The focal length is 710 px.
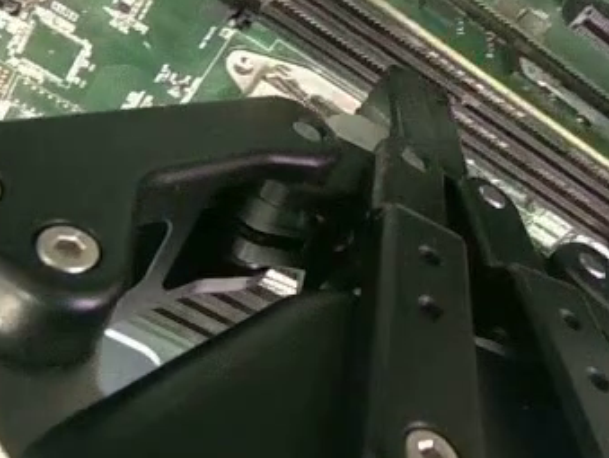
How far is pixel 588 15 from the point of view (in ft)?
0.540

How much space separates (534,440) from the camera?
0.264 ft

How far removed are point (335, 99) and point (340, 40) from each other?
18mm

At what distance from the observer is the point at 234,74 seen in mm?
199

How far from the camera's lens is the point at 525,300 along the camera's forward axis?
3.68 inches

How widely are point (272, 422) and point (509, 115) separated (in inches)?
5.86

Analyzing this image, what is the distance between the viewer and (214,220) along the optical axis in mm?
108

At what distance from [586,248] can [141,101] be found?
0.139 m

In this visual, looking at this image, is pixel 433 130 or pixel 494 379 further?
pixel 433 130

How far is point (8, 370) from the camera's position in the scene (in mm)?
72

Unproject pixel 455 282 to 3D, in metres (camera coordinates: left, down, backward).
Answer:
(-0.019, 0.007, -0.090)

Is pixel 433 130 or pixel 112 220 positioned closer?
pixel 112 220

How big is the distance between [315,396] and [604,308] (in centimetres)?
5.5

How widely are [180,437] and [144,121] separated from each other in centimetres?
4.6

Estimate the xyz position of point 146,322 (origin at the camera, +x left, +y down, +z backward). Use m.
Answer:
(0.058, 0.034, -0.273)

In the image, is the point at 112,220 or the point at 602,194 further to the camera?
the point at 602,194

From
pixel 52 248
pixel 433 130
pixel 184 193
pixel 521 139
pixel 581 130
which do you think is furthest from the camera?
pixel 521 139

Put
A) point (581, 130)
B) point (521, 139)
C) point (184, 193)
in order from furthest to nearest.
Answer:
point (521, 139) > point (581, 130) > point (184, 193)

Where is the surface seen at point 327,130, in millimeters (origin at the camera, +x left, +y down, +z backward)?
(-4, -16, -116)

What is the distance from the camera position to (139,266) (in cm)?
9.8

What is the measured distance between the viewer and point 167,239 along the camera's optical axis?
9.8 cm

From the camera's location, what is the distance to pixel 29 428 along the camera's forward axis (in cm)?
6.8
